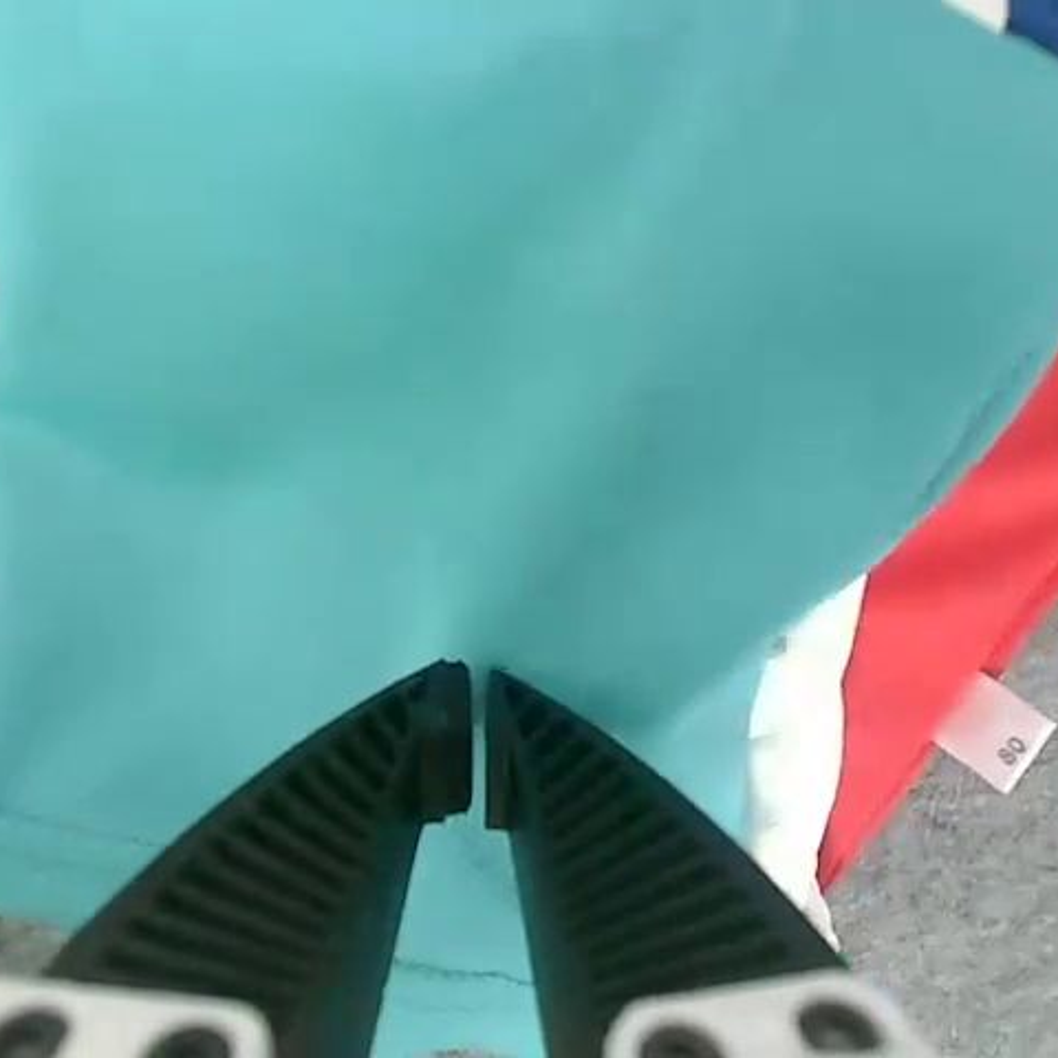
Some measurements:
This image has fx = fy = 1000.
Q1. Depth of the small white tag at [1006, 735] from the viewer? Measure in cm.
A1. I'd say 18.4 cm.

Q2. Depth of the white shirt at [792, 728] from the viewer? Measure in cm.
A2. I'd say 16.9 cm.

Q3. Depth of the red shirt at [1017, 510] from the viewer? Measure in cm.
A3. I'd say 17.5 cm.

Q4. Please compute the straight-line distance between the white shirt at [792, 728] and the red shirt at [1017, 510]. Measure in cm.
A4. That's roughly 5.5 cm.

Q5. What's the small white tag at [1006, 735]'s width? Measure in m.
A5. roughly 0.017 m

